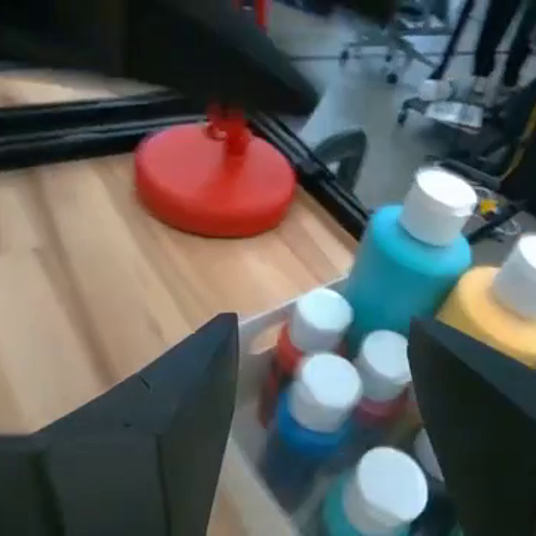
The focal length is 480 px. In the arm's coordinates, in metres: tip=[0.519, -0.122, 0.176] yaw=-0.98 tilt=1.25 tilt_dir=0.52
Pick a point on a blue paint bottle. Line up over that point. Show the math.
Blue paint bottle: at (414, 255)
Going straight down, the gripper lands: below the image
Gap right in the image ≈ 0.053 m
Gap up in the image ≈ 0.093 m
Image right, in the arm's axes = (cos(yaw), sin(yaw)) = (cos(-0.98), sin(-0.98)) = (0.557, -0.830)
Image up, in the arm's axes = (-sin(yaw), cos(yaw)) = (0.830, 0.557)
Move = gap right × image right + gap up × image up = 0.053 × (0.557, -0.830) + 0.093 × (0.830, 0.557) = (0.107, 0.008) m
Goal = tip + move = (0.519, -0.122) + (0.107, 0.008) = (0.626, -0.114) m
Distance to move = √(0.107² + 0.008²) = 0.107 m
Already lined up (within 0.02 m)? 0.107 ≥ 0.02, so no
